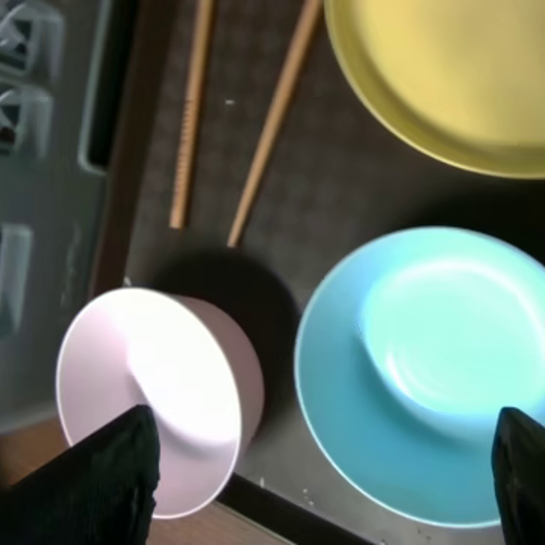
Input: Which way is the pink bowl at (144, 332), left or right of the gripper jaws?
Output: left
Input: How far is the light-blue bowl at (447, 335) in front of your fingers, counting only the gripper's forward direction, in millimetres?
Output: 130
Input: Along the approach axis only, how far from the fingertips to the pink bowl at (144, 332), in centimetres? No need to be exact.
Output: 19
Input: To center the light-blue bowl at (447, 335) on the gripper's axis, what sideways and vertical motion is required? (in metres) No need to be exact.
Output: right 0.06, down 0.06
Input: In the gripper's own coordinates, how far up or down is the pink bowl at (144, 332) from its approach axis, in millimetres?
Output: down 88
